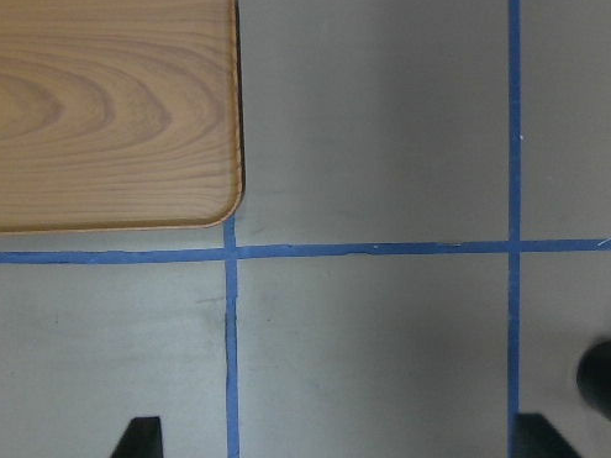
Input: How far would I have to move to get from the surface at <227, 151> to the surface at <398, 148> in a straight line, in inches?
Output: about 5.6 inches
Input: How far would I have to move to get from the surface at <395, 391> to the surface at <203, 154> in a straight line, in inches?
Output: about 10.2 inches
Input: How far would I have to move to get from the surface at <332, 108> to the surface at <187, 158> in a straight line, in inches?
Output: about 5.1 inches
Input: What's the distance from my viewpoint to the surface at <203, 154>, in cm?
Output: about 47.3 centimetres
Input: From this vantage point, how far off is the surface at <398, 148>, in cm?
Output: about 48.3 centimetres
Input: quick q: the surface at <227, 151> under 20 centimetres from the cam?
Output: nope
